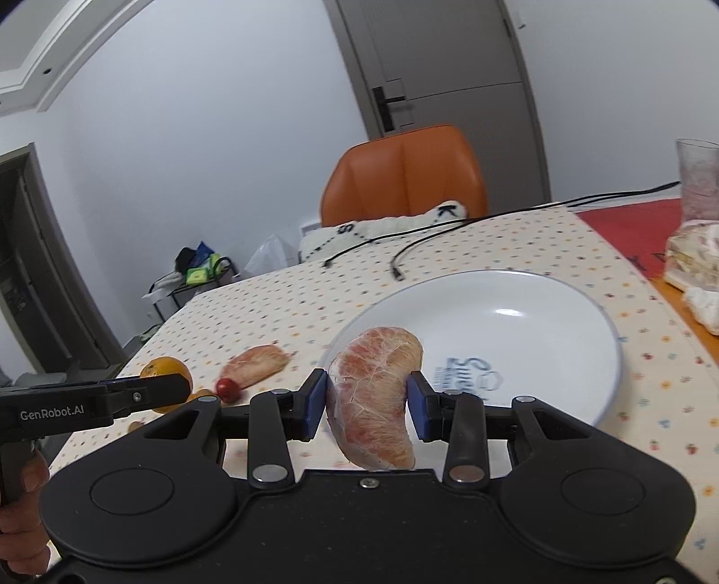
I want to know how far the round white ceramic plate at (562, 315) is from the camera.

The range from the camera to the round white ceramic plate at (562, 315) is 227 millimetres.

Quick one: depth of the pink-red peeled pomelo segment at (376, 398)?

Relative to the camera, the pink-red peeled pomelo segment at (376, 398) sits at a depth of 120 millimetres.

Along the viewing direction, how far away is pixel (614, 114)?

Relative to the camera, pixel (614, 114) sits at a depth of 753 millimetres.

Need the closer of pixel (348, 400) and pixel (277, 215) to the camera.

Of pixel (348, 400) and pixel (277, 215), the shallower in depth is pixel (348, 400).

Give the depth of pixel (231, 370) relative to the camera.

The distance between the lens and pixel (231, 370) is 312 millimetres.

